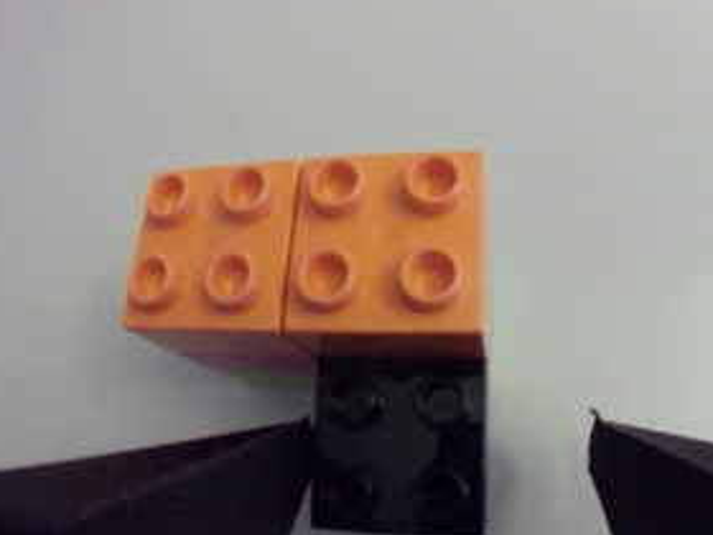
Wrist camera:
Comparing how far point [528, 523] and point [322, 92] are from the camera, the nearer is point [528, 523].
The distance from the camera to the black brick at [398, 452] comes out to 0.104 m.
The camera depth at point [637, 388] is 0.124 m.
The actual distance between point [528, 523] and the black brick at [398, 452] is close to 0.043 m.
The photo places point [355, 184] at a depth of 0.097 m.
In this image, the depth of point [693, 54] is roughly 0.152 m.
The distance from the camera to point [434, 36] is 0.175 m.
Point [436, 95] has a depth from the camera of 0.166 m.
